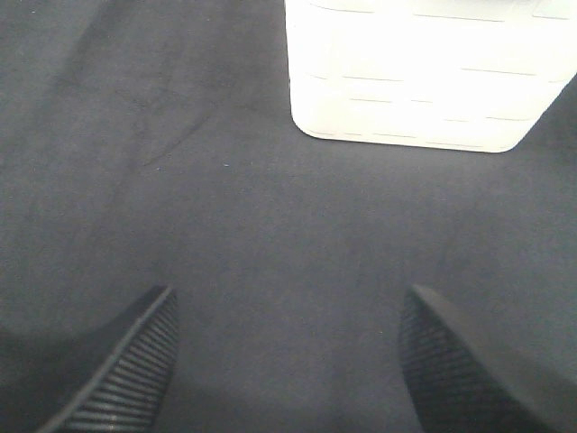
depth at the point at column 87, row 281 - 34.0 cm
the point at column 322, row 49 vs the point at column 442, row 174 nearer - the point at column 322, row 49
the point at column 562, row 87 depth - 33.1 cm
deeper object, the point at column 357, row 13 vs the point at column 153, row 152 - the point at column 153, row 152
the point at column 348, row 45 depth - 31.7 cm
